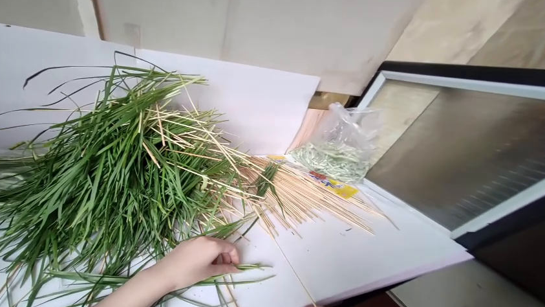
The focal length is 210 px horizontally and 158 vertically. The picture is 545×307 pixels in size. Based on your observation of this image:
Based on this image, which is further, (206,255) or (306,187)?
(306,187)

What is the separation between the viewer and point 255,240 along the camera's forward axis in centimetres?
38.5

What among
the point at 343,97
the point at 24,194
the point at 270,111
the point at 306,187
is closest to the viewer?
the point at 24,194

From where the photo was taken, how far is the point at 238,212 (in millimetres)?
432

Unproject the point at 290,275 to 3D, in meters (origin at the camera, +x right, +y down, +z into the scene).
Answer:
(0.030, 0.272, 0.331)

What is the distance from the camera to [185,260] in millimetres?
231

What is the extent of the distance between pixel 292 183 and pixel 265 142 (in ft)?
0.820

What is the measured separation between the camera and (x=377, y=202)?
0.662 metres

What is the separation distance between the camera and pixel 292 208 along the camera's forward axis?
0.516m

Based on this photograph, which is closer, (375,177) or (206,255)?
(206,255)

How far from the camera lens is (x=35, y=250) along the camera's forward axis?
229 millimetres

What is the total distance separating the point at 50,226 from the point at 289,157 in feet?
2.426

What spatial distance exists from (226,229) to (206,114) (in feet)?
1.134

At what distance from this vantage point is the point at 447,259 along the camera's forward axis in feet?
1.620

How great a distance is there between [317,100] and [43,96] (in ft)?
2.541

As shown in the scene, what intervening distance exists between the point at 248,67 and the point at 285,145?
1.209ft

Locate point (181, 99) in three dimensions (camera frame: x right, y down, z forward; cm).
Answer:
(-24.1, -18.9, 53.1)

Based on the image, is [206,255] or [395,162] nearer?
[206,255]

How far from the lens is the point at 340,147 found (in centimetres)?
71.4

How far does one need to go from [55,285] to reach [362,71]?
995 mm

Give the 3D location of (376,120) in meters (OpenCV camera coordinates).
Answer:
(0.310, -0.130, 0.743)

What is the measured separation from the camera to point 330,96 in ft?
3.082

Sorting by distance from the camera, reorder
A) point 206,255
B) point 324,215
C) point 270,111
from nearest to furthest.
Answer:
point 206,255 < point 324,215 < point 270,111
